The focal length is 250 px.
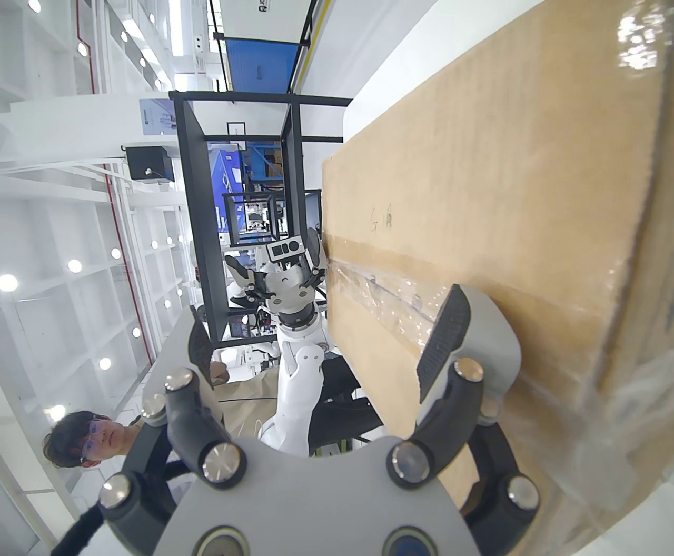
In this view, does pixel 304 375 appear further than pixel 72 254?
No

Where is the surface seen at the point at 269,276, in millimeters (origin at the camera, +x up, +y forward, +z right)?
(2, 377, -90)

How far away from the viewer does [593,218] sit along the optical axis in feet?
0.20

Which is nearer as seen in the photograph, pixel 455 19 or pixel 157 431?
pixel 157 431

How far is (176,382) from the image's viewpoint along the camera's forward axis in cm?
7.6

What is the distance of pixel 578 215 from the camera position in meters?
0.07

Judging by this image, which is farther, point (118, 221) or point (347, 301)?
point (118, 221)

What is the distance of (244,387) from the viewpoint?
3.263 ft

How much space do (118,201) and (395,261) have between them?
18.018ft

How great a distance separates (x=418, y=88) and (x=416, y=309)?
120 millimetres

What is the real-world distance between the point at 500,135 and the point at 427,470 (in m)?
0.10

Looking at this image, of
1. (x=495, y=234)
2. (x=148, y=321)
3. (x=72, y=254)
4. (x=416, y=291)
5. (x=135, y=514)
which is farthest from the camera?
(x=148, y=321)

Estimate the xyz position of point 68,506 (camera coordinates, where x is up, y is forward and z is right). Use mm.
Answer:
(-2557, 2533, -2961)

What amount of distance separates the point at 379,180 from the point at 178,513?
0.18 meters

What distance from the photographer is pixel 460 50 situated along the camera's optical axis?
27.9cm

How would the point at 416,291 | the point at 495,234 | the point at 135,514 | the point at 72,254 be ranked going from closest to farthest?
the point at 135,514, the point at 495,234, the point at 416,291, the point at 72,254

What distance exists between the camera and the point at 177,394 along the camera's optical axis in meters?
0.07

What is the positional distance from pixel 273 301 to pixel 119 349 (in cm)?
537.3

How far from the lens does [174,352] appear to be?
0.296 ft

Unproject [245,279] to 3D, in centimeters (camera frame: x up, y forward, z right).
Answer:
(-0.2, 33.8, -11.3)

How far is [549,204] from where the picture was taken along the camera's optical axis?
2.88 inches

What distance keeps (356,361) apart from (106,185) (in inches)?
227.66

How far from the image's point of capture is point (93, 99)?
266.0 centimetres
